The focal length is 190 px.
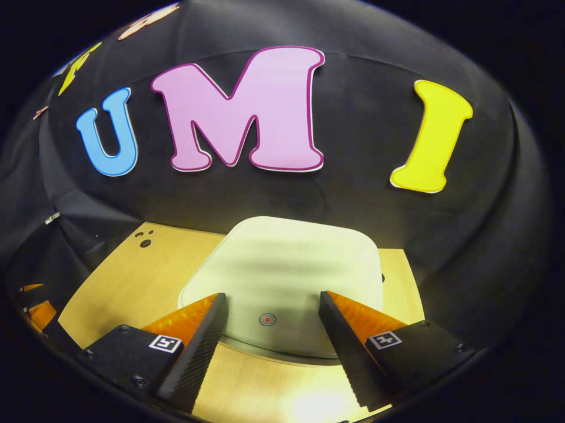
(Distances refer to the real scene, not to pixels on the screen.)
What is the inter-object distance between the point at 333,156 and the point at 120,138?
1.752 feet

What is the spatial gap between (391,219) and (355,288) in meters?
0.35

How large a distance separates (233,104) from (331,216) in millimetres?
363

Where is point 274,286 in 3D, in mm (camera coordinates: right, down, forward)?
(-7, 83, 171)

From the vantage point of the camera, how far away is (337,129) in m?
0.30

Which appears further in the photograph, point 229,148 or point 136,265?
point 136,265

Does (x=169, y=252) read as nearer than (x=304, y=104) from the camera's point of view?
No

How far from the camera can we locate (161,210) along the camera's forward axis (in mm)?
568

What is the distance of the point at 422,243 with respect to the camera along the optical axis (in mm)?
480

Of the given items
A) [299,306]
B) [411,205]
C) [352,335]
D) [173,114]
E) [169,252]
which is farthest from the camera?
[169,252]

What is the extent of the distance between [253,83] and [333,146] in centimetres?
19.7

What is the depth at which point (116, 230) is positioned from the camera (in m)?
0.64

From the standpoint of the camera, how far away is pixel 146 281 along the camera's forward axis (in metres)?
0.44

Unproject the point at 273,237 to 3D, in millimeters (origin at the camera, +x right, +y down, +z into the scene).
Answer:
(-11, 38, 238)

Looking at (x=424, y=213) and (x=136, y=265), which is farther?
(x=136, y=265)

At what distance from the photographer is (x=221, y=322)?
11.4cm

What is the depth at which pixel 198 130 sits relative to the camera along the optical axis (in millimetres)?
332

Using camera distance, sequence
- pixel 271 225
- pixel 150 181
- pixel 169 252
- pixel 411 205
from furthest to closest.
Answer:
pixel 169 252
pixel 150 181
pixel 411 205
pixel 271 225

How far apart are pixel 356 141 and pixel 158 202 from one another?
60.7 cm

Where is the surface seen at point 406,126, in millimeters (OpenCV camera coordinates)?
(234, -181, 257)

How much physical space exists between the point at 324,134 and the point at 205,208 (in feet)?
1.32

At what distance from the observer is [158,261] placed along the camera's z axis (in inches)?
20.49

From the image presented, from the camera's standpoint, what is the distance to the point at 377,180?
359mm
